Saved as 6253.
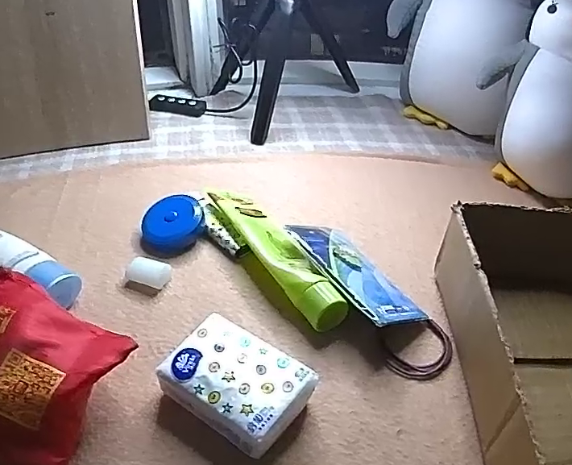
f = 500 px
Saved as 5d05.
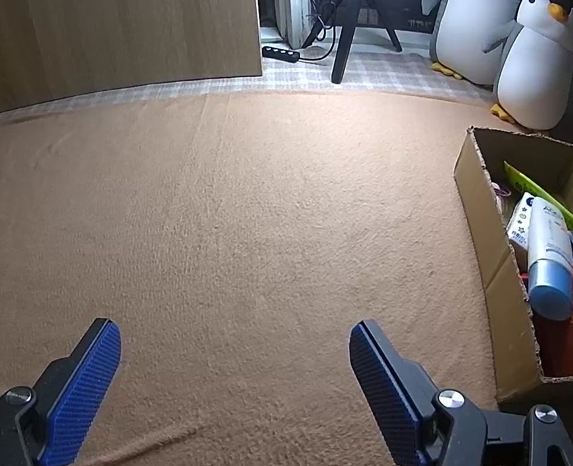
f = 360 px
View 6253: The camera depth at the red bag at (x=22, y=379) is 21.9 centimeters.
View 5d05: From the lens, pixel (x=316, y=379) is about 24.7 centimeters away.
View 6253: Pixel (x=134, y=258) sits 36.0 centimeters from the camera.
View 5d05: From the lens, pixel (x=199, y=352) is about 25.9 centimeters away.
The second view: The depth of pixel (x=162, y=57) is 48.4 centimeters.
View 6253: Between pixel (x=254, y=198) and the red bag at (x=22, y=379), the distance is 24.9 centimeters.
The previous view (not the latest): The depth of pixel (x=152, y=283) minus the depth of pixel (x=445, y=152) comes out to -17.5 centimeters.
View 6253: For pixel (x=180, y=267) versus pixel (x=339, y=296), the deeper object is pixel (x=180, y=267).
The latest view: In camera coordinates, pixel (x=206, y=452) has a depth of 21.2 centimeters.
